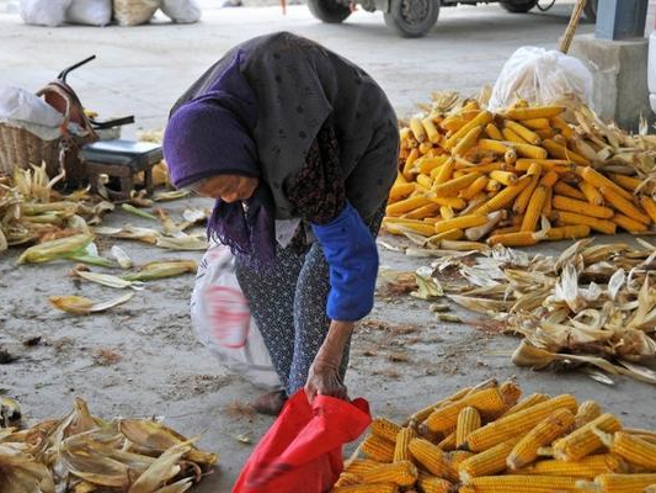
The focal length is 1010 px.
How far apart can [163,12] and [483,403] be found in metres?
15.5

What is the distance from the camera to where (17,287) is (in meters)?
5.05

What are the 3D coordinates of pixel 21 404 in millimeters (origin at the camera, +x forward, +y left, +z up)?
(3723, 1133, -585)

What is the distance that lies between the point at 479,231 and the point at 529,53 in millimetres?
1757

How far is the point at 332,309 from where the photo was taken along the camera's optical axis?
2.65 m

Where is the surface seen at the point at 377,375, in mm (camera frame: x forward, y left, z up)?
(3999, -194, -508)

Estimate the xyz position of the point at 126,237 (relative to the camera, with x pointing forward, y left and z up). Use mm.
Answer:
(5863, 1173, 54)

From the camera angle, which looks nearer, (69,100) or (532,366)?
(532,366)

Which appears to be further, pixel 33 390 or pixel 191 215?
pixel 191 215

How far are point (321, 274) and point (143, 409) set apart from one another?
1.11 metres

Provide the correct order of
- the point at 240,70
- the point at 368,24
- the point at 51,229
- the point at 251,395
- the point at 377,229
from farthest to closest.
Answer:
the point at 368,24, the point at 51,229, the point at 251,395, the point at 377,229, the point at 240,70

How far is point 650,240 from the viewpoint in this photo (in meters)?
5.71

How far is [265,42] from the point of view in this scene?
8.38ft

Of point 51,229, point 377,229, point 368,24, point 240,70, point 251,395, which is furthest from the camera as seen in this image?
point 368,24

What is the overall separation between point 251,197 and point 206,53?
1123cm

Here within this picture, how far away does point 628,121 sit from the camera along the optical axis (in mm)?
8128

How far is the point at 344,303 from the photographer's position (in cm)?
262

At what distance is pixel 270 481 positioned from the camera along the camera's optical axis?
2654mm

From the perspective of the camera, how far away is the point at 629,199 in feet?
19.3

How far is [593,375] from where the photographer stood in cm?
393

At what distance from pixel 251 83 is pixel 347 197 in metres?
0.52

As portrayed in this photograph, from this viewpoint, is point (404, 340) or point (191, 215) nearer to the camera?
point (404, 340)

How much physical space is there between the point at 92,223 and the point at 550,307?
2.97m
